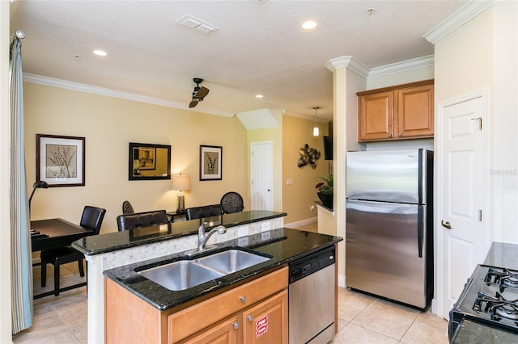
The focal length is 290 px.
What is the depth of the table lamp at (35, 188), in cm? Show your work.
Edges: (47, 183), (28, 206)
Real size ≈ 33.3 cm
Size in the image = √((47 − 28)² + (206 − 183)²) = 30 px
Depth = focal length × real size ÷ size in the image = 290 × 33.3 ÷ 30 = 321.9 cm
